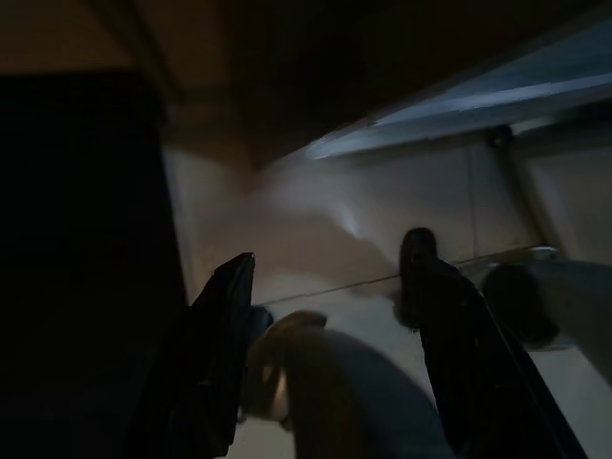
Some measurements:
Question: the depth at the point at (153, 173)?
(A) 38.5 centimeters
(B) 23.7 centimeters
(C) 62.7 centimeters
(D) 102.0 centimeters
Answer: (C) 62.7 centimeters

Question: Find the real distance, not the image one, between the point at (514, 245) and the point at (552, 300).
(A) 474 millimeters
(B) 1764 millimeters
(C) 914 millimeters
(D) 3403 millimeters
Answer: (A) 474 millimeters

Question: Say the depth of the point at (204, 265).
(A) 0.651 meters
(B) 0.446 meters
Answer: (A) 0.651 meters

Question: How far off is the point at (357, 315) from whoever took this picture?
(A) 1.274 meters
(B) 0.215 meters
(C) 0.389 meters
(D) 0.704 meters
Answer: (D) 0.704 meters

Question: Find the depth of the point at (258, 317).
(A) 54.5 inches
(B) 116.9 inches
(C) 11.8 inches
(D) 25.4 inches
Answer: (D) 25.4 inches

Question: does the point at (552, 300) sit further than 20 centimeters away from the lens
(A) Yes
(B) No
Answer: (A) Yes

